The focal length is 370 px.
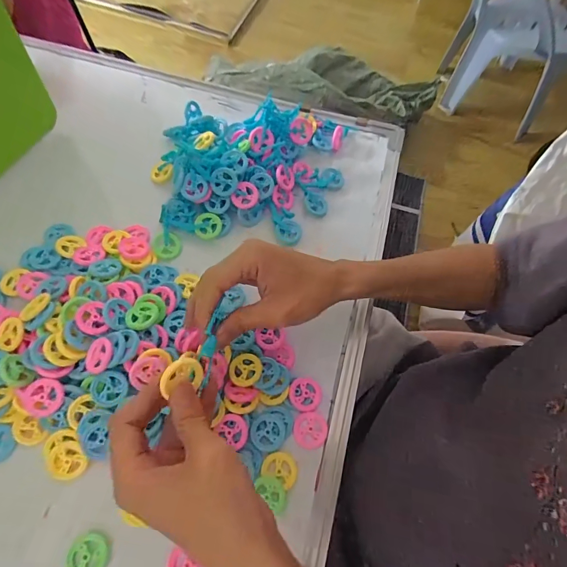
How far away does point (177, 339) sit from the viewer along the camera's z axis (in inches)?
13.23

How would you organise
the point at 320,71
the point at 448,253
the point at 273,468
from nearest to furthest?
the point at 273,468 < the point at 448,253 < the point at 320,71

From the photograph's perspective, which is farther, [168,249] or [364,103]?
[364,103]

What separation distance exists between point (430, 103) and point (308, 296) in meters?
1.137

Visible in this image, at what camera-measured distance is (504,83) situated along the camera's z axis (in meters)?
1.423

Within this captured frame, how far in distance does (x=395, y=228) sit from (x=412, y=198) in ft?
0.382

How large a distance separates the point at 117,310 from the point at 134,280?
0.113ft

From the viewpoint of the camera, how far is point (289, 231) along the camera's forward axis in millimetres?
424

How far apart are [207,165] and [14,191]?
0.252 metres

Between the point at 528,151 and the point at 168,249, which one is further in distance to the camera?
the point at 528,151

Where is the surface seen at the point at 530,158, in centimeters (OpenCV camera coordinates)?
(78.2, -39.6, 118.4)

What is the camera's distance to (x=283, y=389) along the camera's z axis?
0.336 meters

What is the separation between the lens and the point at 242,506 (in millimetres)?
207

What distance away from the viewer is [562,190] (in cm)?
48.9

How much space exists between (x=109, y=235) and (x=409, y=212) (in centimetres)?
91.5

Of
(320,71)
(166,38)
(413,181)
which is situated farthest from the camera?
(166,38)

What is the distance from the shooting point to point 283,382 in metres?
0.339

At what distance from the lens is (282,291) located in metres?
0.281

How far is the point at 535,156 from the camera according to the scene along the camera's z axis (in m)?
1.181

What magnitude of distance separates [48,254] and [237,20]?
1465 millimetres

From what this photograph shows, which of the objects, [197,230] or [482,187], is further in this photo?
[482,187]

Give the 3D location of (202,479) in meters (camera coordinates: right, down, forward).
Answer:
(-0.046, 0.111, 0.211)

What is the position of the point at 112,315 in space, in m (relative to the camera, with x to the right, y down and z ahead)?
(-0.153, 0.028, 0.334)
